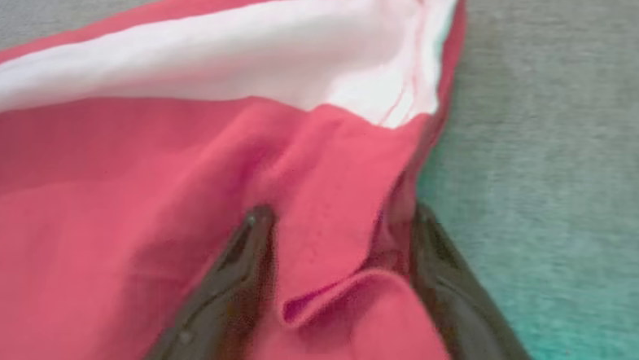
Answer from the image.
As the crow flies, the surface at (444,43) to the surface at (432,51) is 0.005 meters.
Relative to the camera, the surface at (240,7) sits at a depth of 0.109 meters.
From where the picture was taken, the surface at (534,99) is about 0.100 meters away.
